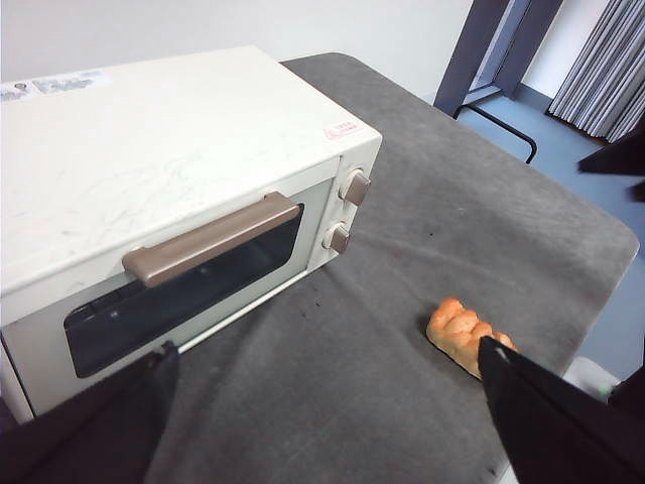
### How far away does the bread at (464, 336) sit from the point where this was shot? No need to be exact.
52 centimeters.

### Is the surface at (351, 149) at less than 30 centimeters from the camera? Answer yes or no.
No.

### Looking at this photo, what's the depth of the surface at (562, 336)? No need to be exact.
61 centimeters.

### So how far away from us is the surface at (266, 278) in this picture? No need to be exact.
48 centimeters.

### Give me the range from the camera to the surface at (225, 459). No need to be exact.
40 centimeters.

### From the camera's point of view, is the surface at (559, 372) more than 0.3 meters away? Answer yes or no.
Yes.

